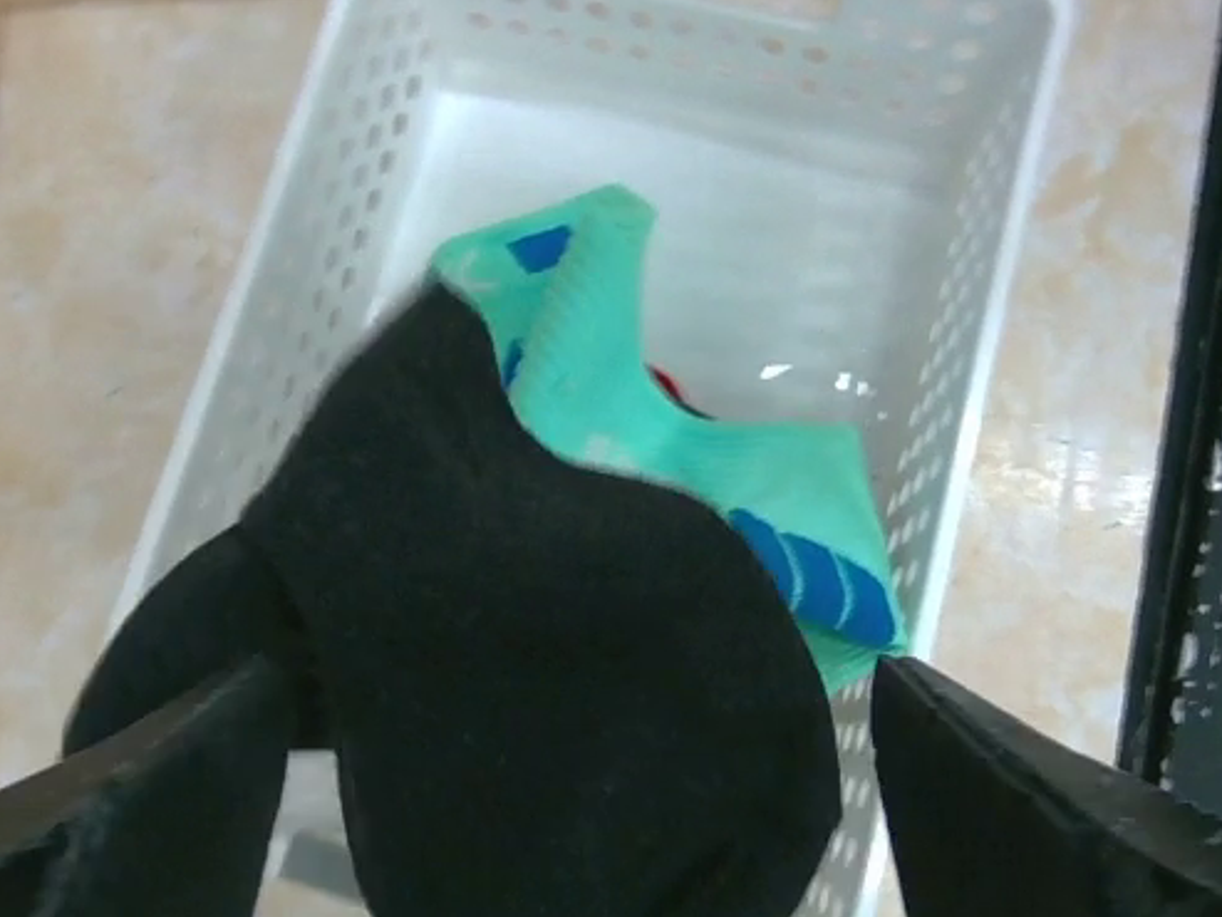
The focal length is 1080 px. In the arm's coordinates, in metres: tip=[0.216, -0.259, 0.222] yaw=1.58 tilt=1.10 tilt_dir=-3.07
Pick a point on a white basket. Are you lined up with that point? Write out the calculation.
White basket: pixel (826, 140)
Where the gripper would land if lowered vertically: (657, 749)
Offset right in the image ≈ 0.063 m
Offset up in the image ≈ 0.209 m
Image right, in the arm's axes = (cos(yaw), sin(yaw)) = (cos(1.58), sin(1.58)) = (-0.009, 1.000)
Image up, in the arm's axes = (-sin(yaw), cos(yaw)) = (-1.000, -0.009)
Move = offset right × image right + offset up × image up = 0.063 × (-0.009, 1.000) + 0.209 × (-1.000, -0.009) = (-0.210, 0.061) m
New position = tip + move = (0.216, -0.259) + (-0.210, 0.061) = (0.006, -0.198) m
Length of the move = √((-0.210)² + 0.061²) = 0.219 m
Lined up (within 0.02 m)? 0.219 ≥ 0.02, so no
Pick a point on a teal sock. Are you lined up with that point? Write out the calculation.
Teal sock: pixel (549, 271)
Where the gripper would land if lowered vertically: (657, 749)
Offset right in the image ≈ -0.030 m
Offset up in the image ≈ 0.146 m
Image right, in the arm's axes = (cos(yaw), sin(yaw)) = (cos(1.58), sin(1.58)) = (-0.009, 1.000)
Image up, in the arm's axes = (-sin(yaw), cos(yaw)) = (-1.000, -0.009)
Move = offset right × image right + offset up × image up = -0.030 × (-0.009, 1.000) + 0.146 × (-1.000, -0.009) = (-0.146, -0.031) m
New position = tip + move = (0.216, -0.259) + (-0.146, -0.031) = (0.070, -0.290) m
Length of the move = √((-0.146)² + (-0.031)²) = 0.149 m
Lined up (within 0.02 m)? 0.149 ≥ 0.02, so no
